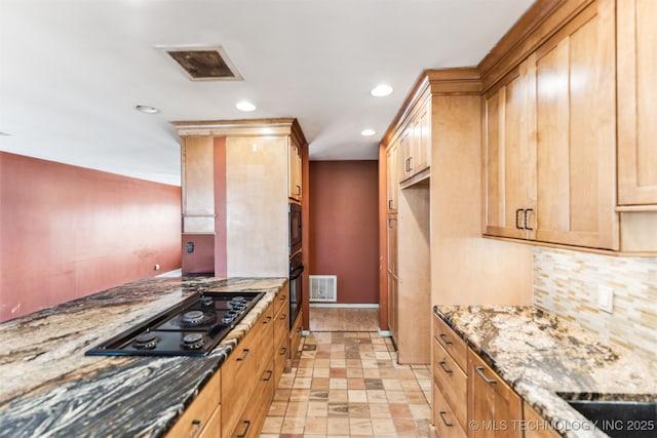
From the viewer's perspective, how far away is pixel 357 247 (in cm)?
482

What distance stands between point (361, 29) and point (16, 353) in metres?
2.17

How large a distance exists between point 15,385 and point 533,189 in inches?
88.2

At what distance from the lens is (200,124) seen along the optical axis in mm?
2830

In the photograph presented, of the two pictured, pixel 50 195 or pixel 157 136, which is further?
pixel 50 195

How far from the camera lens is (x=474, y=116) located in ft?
6.24

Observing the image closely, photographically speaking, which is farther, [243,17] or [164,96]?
[164,96]

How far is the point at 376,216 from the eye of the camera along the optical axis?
4.81m

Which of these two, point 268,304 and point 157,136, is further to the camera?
point 157,136

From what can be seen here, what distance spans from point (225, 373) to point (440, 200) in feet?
5.32

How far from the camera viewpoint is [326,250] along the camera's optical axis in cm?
485

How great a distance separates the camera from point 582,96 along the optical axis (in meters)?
1.10

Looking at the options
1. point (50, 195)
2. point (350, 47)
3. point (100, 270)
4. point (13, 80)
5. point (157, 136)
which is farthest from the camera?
point (100, 270)

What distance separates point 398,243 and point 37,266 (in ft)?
17.3

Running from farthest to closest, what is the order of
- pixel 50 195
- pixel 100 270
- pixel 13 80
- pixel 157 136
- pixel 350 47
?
pixel 100 270
pixel 50 195
pixel 157 136
pixel 13 80
pixel 350 47

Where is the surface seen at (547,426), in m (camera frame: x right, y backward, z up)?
(0.65, -0.84, -0.62)

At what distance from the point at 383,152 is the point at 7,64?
3.28 m

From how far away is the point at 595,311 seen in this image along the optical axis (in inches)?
53.7

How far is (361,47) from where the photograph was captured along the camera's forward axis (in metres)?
1.60

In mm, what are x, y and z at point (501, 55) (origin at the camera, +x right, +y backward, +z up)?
(989, -1618, 933)

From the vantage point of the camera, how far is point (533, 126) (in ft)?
4.52

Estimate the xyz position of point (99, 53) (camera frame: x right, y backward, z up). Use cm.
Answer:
(-133, -164, 96)

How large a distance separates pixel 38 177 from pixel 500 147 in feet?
19.8
